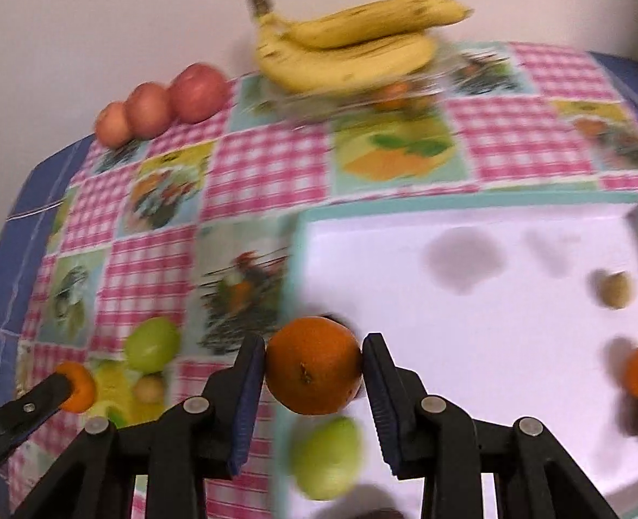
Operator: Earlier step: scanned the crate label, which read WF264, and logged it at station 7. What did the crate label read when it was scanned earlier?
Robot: WF264
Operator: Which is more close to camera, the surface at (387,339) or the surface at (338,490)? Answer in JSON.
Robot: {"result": "surface at (338,490)"}
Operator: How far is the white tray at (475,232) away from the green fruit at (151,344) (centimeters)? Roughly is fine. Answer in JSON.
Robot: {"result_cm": 25}
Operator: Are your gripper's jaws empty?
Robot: No, they aren't.
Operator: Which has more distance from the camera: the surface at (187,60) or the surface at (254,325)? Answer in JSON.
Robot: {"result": "surface at (187,60)"}
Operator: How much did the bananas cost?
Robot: I can't tell the price of the bananas from the photo.
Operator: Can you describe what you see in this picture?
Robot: A black gripper holds an orange fruit above a table with a pink checked, fruit-printed cover, a white board with a pale green edge, bananas in a clear container and other round fruit scattered around.
